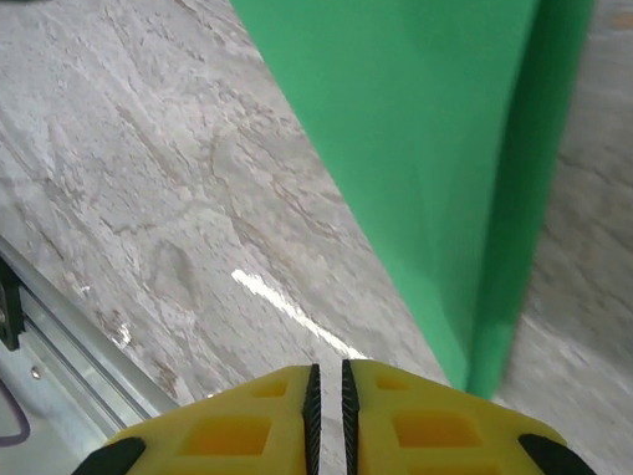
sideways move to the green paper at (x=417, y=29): right by 1.9 centimetres
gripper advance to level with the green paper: 4.1 centimetres
